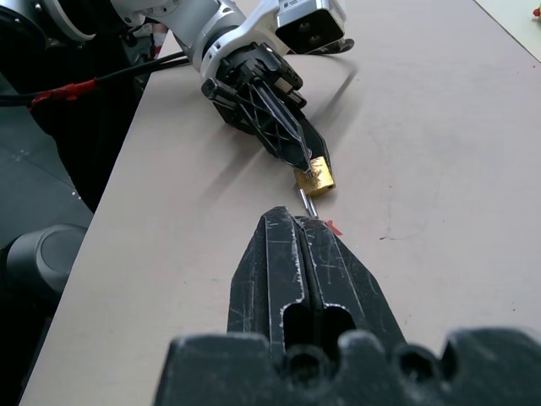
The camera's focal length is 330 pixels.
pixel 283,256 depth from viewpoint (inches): 2.7
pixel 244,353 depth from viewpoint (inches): 1.8
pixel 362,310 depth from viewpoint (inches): 2.4
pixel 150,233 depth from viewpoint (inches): 9.3
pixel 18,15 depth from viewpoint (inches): 10.4
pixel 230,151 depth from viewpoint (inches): 11.1
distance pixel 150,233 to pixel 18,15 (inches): 8.1
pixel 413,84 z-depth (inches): 12.7
